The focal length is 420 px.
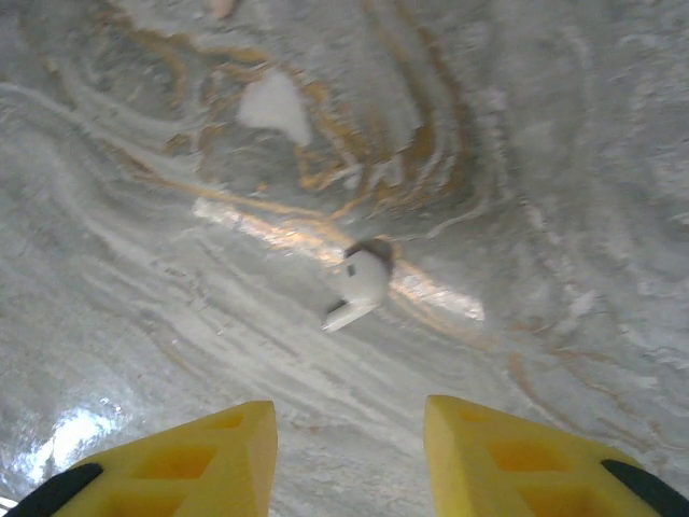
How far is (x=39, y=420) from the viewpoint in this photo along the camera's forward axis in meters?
0.218

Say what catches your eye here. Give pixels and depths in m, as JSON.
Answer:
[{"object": "loose earbud", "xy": [362, 281], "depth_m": 0.135}, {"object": "marbled table", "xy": [560, 162], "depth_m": 0.106}]

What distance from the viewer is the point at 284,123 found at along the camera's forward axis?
0.384 feet

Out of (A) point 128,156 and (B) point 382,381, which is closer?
(A) point 128,156

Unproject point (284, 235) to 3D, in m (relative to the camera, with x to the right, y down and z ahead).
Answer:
(-0.019, -0.008, 0.134)

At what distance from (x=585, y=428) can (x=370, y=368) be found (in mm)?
77

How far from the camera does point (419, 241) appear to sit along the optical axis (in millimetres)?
125

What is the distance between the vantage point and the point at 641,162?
0.102 metres

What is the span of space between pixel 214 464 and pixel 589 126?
0.108m

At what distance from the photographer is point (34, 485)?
25.3cm

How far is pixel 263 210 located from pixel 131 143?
4.6cm

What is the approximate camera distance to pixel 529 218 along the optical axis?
11.5 cm

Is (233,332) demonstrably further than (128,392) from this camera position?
No

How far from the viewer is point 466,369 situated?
144 mm

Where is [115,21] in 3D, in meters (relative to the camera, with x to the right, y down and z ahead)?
(-0.063, -0.065, 0.113)

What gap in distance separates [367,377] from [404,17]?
4.55 inches

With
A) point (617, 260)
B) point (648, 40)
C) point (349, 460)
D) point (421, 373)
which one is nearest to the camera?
point (648, 40)

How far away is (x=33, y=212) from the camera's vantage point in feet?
0.498
